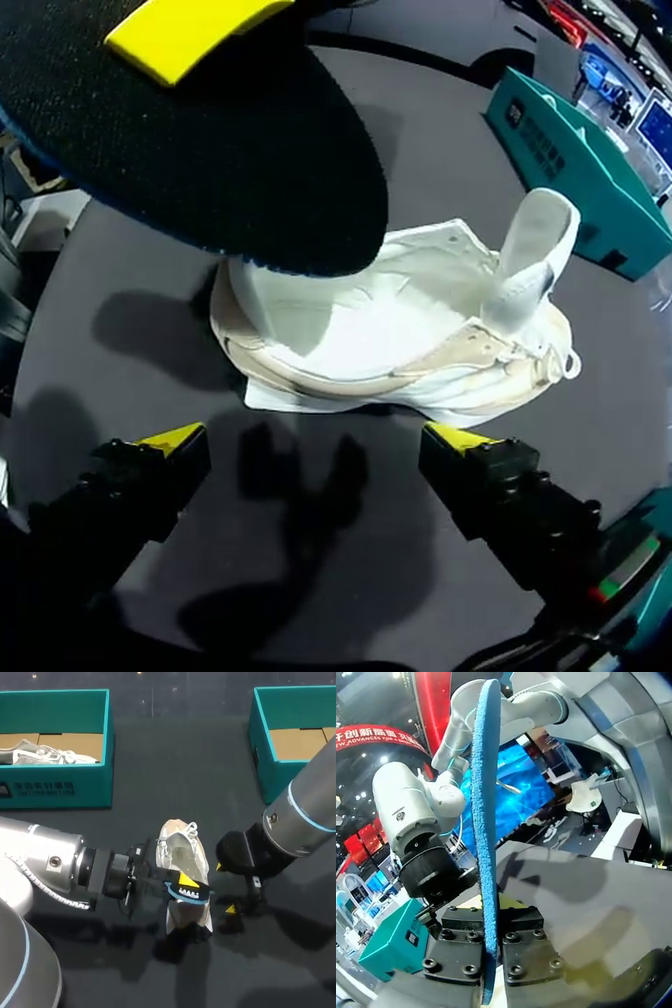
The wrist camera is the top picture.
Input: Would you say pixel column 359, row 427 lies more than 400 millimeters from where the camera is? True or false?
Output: false
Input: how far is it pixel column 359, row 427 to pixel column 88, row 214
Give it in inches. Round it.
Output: 15 inches
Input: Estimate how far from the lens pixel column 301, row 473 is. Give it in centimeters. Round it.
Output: 19 centimeters
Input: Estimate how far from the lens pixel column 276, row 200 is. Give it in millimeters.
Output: 65 millimeters
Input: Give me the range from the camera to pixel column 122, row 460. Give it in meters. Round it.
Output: 0.06 meters
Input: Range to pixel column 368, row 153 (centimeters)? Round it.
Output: 9 centimeters
